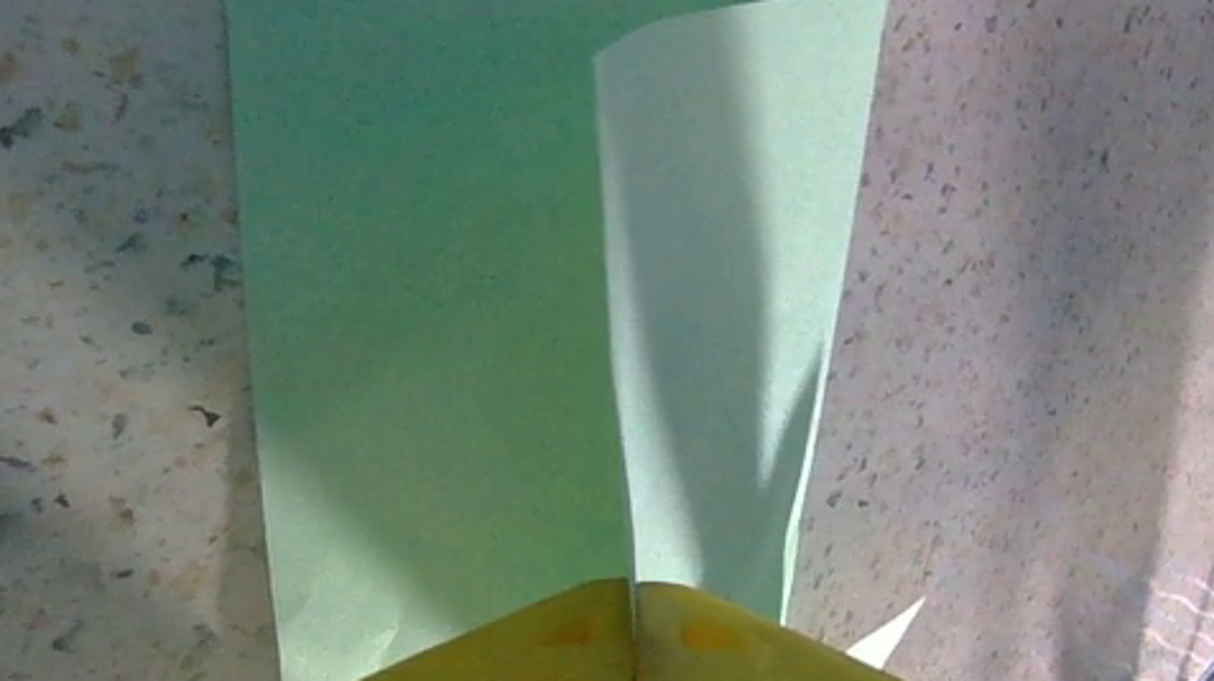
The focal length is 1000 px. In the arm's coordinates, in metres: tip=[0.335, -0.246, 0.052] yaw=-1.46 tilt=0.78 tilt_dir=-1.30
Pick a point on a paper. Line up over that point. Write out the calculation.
Paper: pixel (544, 345)
Where the gripper would land: (402, 470)
Gap right in the image ≈ 0.022 m
Gap up in the image ≈ 0.011 m
Image right, in the arm's axes = (cos(yaw), sin(yaw)) = (cos(-1.46), sin(-1.46)) = (0.111, -0.994)
Image up, in the arm's axes = (-sin(yaw), cos(yaw)) = (0.994, 0.111)
Move = gap right * image right + gap up * image up = 0.022 * (0.111, -0.994) + 0.011 * (0.994, 0.111) = (0.013, -0.021) m
Target = tip + move = (0.335, -0.246) + (0.013, -0.021) = (0.348, -0.267) m
Length of the move = sqrt(0.013^2 + (-0.021)^2) = 0.025 m
Lined up before the move (within 0.02 m)? 0.025 >= 0.02, so no
